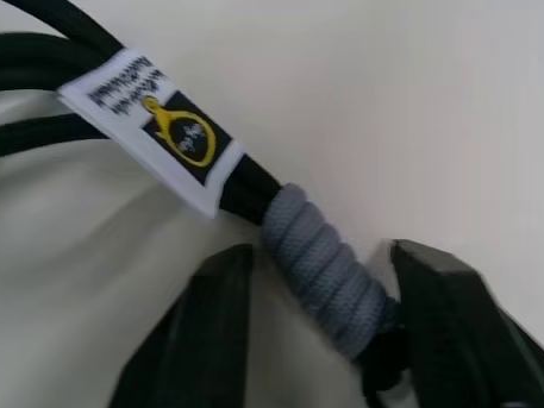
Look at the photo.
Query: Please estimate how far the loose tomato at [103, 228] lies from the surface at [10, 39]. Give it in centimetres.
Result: not in frame
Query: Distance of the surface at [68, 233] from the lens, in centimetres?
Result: roughly 9.7 centimetres
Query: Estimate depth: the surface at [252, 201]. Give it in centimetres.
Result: roughly 9.2 centimetres
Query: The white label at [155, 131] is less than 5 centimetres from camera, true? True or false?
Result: false
